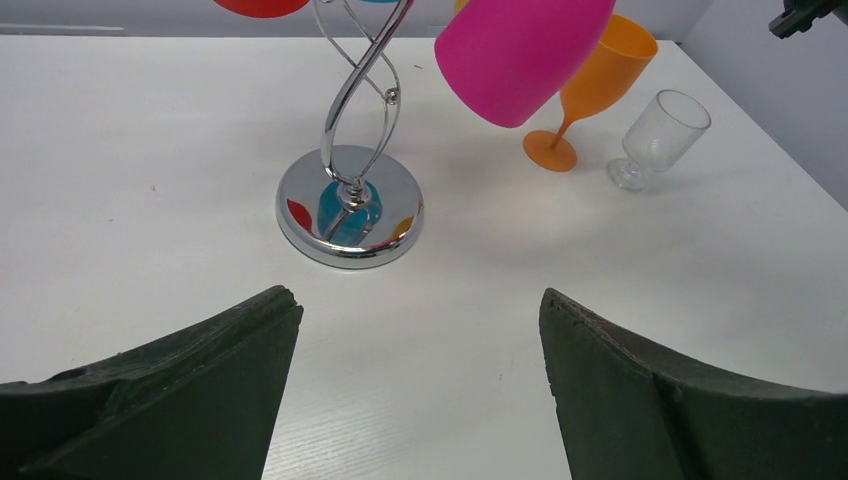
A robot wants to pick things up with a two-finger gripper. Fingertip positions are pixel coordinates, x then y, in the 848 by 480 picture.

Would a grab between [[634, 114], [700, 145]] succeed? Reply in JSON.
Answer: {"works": true}

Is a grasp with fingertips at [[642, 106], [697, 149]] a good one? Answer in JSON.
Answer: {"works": true}

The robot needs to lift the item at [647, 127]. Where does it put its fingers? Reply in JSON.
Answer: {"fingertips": [[636, 106], [700, 150]]}

